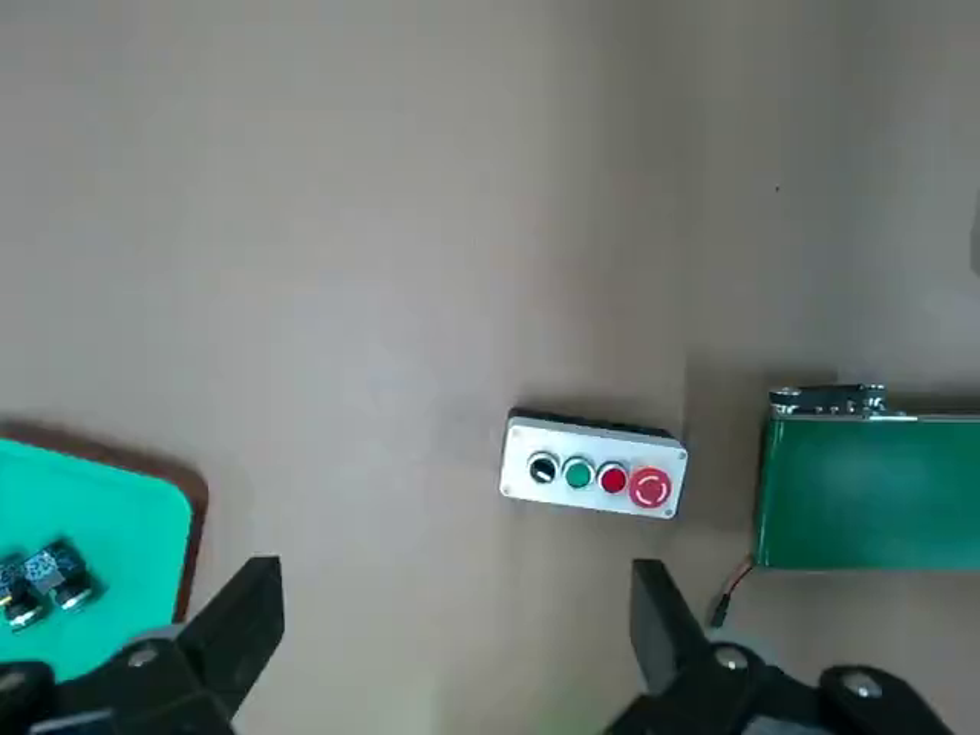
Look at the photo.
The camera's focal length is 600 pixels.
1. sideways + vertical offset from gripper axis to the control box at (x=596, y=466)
Right: 3.9in / down: 3.3in.
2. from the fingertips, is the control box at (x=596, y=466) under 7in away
Nope.
